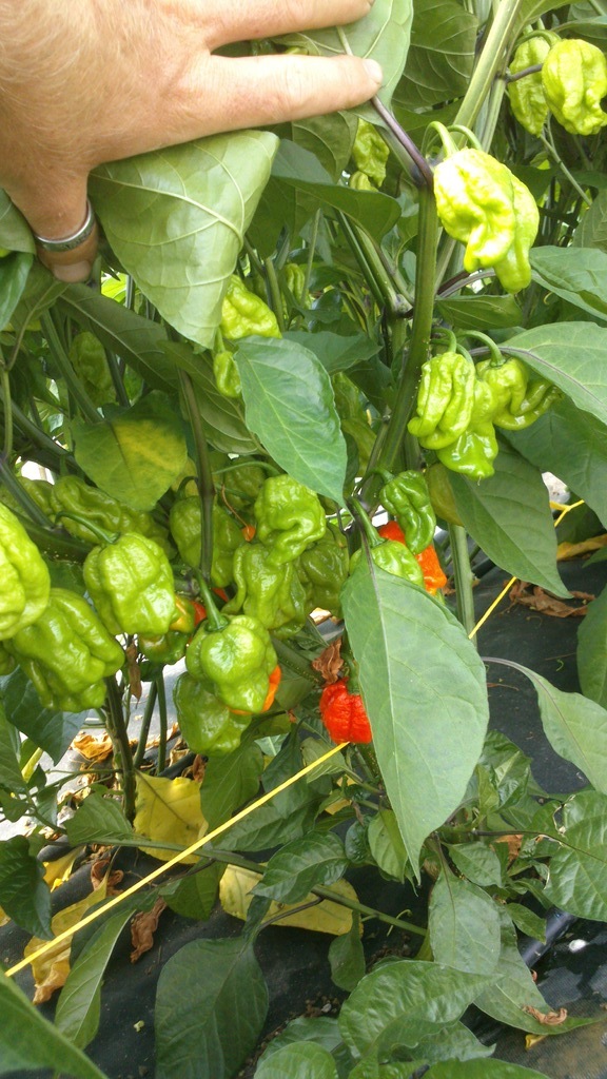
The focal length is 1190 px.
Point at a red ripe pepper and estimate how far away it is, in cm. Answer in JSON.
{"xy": [422, 557], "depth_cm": 57.0}
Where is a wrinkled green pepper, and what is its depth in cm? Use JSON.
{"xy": [487, 215], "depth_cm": 40.1}
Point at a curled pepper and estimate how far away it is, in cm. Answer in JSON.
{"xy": [233, 662], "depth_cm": 47.3}
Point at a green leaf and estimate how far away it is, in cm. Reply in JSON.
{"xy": [416, 695], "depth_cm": 43.7}
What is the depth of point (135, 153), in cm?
40.3
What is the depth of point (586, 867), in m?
0.568
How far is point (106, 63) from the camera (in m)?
0.379
